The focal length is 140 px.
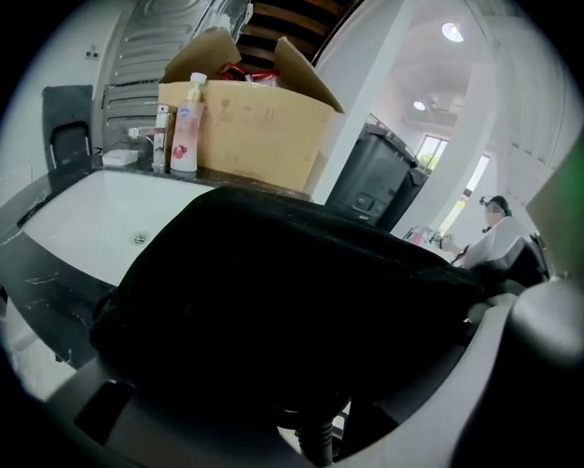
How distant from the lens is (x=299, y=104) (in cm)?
28.2

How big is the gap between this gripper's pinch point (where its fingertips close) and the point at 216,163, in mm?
450

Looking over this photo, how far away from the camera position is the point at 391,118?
288.5 centimetres

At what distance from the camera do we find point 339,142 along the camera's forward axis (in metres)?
0.58

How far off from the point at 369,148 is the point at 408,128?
4.67 m

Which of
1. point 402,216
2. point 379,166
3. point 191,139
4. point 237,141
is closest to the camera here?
point 191,139

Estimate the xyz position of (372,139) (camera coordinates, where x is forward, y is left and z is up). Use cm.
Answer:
(69.0, -47.4, 57.9)

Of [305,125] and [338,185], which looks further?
[338,185]

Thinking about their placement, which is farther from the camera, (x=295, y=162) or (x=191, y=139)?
(x=295, y=162)

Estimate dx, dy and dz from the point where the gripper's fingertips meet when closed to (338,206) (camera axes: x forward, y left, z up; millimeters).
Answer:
(807, -290, 241)

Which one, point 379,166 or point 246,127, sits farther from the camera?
point 379,166

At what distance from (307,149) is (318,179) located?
1.084 feet

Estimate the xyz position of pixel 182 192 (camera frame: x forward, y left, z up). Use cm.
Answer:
(27.8, 28.0, 10.1)

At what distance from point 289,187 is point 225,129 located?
269mm

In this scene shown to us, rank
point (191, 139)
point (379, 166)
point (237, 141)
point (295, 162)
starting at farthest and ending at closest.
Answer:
point (379, 166) > point (295, 162) > point (237, 141) > point (191, 139)

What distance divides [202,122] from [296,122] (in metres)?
0.26

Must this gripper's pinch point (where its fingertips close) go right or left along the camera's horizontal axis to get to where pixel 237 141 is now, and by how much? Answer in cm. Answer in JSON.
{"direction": "left", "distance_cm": 17.2}

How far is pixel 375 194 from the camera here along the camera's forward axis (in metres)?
0.89

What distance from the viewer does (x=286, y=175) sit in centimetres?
43.4

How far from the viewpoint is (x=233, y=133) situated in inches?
12.42

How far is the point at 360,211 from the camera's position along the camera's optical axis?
947 mm

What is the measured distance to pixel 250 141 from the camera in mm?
339

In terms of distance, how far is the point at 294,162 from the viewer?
404 millimetres

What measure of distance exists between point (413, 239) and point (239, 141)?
0.96m

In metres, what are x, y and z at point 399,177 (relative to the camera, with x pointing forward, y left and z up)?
(0.859, -0.781, 0.420)

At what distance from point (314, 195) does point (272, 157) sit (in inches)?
15.31
